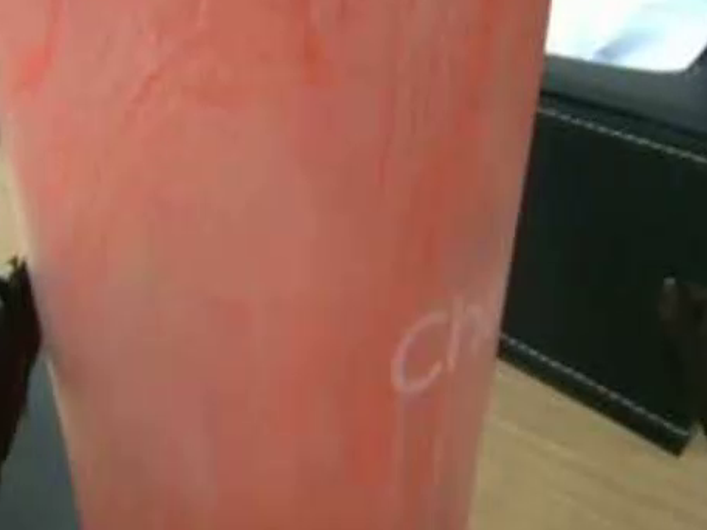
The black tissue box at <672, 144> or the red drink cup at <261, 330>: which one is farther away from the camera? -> the black tissue box
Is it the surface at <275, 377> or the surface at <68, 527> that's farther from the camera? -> the surface at <68, 527>
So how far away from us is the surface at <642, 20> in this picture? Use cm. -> 32.1 cm
